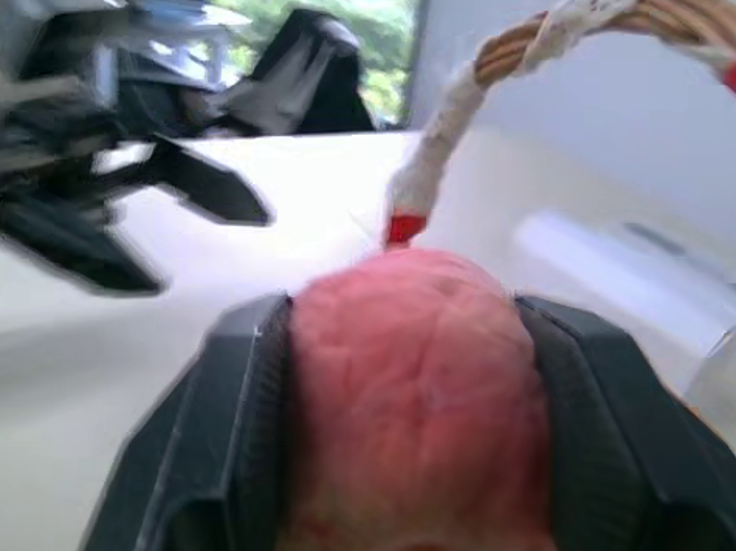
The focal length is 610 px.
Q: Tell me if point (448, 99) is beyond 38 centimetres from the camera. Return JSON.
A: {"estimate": false}
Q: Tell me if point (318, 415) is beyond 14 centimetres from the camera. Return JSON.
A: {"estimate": false}
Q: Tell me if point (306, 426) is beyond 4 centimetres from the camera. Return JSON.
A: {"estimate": true}
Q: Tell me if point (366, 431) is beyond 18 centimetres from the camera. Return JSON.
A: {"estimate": false}
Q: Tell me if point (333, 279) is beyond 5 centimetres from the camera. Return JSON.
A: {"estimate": true}
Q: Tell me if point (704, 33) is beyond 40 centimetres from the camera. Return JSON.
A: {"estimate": false}
